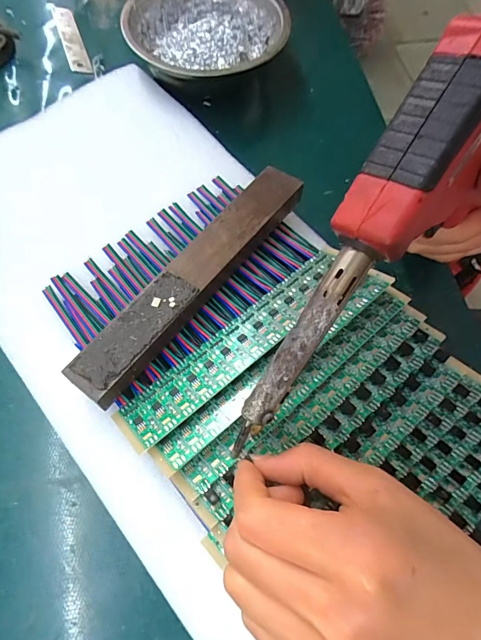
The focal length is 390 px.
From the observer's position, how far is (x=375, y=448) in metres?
0.20

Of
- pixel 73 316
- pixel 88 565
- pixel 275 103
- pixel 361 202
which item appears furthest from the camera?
pixel 275 103

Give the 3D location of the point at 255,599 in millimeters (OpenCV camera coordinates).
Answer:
(4, 108, 140)

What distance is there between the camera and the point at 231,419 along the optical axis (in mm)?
190

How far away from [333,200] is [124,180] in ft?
0.51

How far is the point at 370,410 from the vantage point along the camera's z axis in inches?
8.30

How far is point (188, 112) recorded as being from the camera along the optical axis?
0.32 m

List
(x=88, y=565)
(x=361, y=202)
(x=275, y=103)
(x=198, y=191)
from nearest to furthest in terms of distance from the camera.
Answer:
1. (x=361, y=202)
2. (x=88, y=565)
3. (x=198, y=191)
4. (x=275, y=103)

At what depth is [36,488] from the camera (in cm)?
19.2

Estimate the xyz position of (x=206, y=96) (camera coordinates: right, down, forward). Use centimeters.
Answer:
(-3.3, -17.8, 33.3)

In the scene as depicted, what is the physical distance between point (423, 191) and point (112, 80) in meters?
0.27

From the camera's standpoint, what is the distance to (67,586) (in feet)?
0.57

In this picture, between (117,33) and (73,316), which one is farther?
(117,33)

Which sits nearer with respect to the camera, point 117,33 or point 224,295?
point 224,295

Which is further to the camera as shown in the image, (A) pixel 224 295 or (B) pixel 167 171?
(B) pixel 167 171

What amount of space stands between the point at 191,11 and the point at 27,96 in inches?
6.31

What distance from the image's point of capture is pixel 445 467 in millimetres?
206

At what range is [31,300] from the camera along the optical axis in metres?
0.23

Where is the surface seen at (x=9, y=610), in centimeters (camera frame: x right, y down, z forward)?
(-11.9, 14.8, 16.7)

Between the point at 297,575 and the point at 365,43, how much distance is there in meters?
1.72

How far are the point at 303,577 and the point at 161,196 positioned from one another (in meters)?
0.24

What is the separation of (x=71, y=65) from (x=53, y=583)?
15.99 inches

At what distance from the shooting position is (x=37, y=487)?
0.632 ft
